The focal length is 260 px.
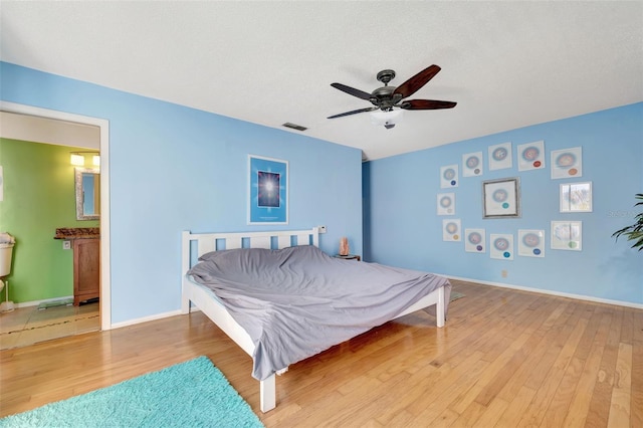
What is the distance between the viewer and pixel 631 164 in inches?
126

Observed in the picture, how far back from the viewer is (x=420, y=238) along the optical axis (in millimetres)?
5180

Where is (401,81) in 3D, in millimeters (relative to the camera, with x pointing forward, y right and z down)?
(2588, 782, -1294)

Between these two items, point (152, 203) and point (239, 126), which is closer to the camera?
point (152, 203)

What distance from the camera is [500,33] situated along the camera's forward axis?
1.97 m

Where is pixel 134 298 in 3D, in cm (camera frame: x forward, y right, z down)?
(280, -198, 90)

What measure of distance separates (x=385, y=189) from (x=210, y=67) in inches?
165

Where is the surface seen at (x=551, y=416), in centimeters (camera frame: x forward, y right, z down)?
(146, 127, 112)

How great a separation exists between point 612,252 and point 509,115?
214cm

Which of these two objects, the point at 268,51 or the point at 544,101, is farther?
the point at 544,101

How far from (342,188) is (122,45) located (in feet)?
11.3

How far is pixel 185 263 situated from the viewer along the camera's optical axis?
3078 mm

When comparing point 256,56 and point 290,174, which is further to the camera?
point 290,174

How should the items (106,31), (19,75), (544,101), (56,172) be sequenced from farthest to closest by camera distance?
1. (56,172)
2. (544,101)
3. (19,75)
4. (106,31)

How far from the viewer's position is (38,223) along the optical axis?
3.51 meters

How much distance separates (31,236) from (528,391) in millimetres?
5487

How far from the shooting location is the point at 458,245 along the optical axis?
467cm

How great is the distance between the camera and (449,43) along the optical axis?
2068mm

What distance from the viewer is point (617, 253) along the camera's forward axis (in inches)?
129

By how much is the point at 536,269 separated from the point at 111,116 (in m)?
5.73

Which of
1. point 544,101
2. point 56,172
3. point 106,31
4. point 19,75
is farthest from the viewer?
point 56,172

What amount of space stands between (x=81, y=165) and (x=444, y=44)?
4847mm

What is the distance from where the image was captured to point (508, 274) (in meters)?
4.11
